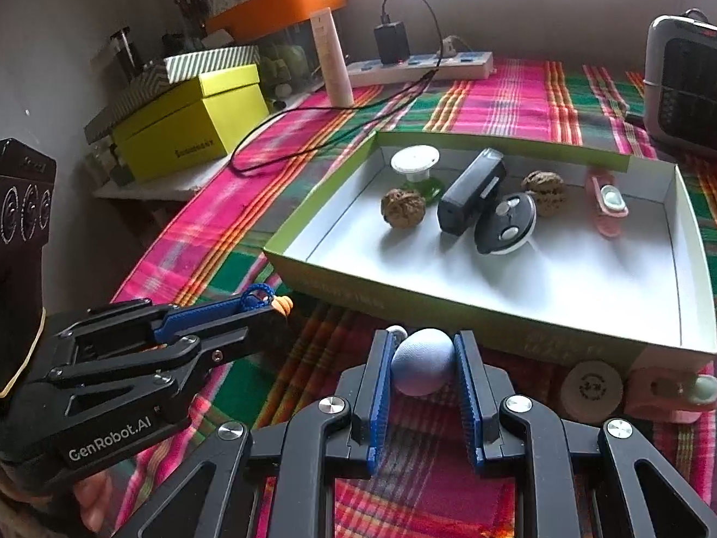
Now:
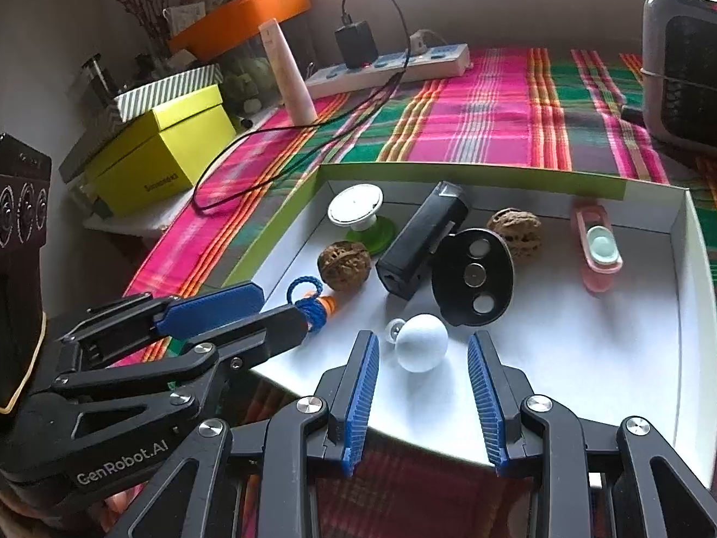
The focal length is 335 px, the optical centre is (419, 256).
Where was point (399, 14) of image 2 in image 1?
[434, 19]
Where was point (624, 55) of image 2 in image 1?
[629, 72]
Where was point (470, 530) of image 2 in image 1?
hidden
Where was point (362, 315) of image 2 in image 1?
[419, 247]
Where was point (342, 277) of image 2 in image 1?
[405, 213]
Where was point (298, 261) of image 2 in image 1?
[354, 208]
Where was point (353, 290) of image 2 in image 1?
[410, 228]
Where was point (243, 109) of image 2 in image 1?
[274, 93]
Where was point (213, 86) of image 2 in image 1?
[253, 65]
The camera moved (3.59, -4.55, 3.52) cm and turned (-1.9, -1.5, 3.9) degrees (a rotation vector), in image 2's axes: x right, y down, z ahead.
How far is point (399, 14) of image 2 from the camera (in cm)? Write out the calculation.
Match in image 1: (434, 19)
Lens distortion: too large to triangulate
Estimated depth ≈ 48.8 cm
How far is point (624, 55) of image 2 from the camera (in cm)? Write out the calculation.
Match in image 1: (629, 72)
Lens distortion: too large to triangulate
Estimated depth ≈ 36.1 cm
